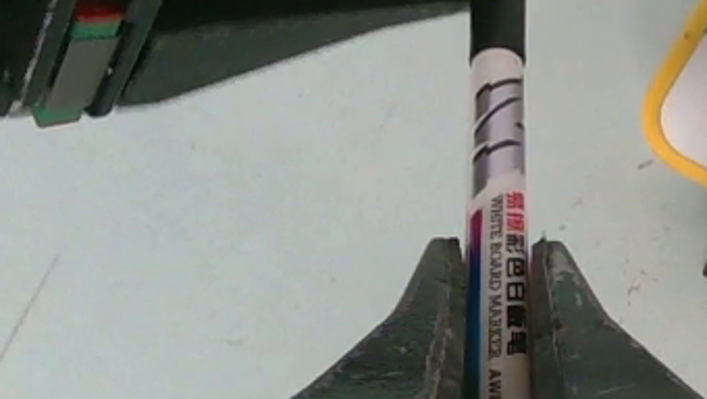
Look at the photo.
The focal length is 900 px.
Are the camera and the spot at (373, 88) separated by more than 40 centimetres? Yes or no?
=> no
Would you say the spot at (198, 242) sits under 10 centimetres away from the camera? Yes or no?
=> no
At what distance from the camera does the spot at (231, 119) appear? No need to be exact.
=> Along the camera's viewing axis, the spot at (231, 119) is 29 centimetres out.
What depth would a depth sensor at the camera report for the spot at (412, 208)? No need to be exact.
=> Seen from the camera, the spot at (412, 208) lies at a depth of 28 centimetres.
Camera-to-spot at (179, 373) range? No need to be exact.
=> Measured from the camera, the spot at (179, 373) is 27 centimetres away.
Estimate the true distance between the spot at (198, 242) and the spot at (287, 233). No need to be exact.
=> Straight-line distance, the spot at (198, 242) to the spot at (287, 233): 3 centimetres.
